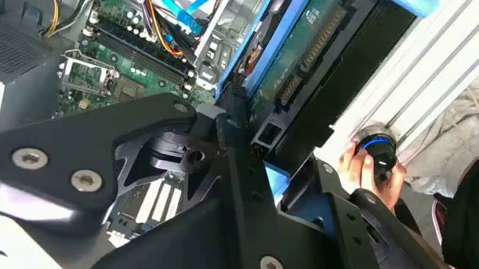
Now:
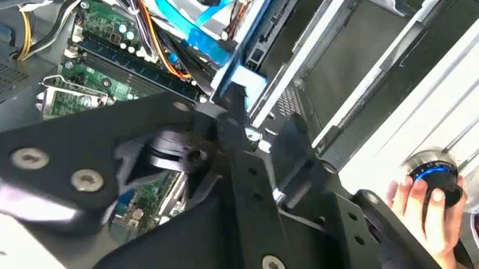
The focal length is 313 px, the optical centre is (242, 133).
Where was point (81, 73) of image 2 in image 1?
[94, 49]
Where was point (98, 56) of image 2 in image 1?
[109, 34]
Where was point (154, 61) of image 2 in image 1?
[154, 41]
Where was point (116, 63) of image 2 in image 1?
[123, 41]
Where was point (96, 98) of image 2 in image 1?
[105, 70]
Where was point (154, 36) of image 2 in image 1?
[154, 21]
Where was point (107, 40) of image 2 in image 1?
[117, 23]
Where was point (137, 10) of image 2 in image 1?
[143, 0]
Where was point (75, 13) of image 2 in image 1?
[93, 1]
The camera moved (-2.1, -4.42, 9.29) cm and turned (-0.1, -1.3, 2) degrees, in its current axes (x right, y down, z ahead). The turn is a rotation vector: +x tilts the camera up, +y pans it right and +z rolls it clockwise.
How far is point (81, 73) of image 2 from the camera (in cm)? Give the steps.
Match in image 1: (94, 49)
Lens distortion: small
Corrected for the turn = (94, 49) rotated by (0.1, 1.3, -2) degrees = (100, 54)
Parallax in x = 100 - 81 = 19 px
Pixels from centre = 100 - 242 = -142 px
Depth = (focal length * move right - pixels from centre * move ahead) / parallax = (313 * (-2.1) - (-142) * 9.29) / 19 = (-657.3 - (-1319.18)) / 19 = 661.88 / 19 = 34.8 cm
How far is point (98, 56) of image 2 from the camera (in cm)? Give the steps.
Match in image 1: (109, 34)
Lens distortion: small
Corrected for the turn = (109, 34) rotated by (0.1, 1.3, -2) degrees = (114, 39)
Parallax in y = 39 - 56 = -17 px
Pixels from centre = 39 - 133 = -94 px
Depth = (focal length * move down - pixels from centre * move ahead) / parallax = (313 * (-4.42) - (-94) * 9.29) / (-17) = (-1383.46 - (-873.26)) / (-17) = -510.2 / (-17) = 30.0 cm
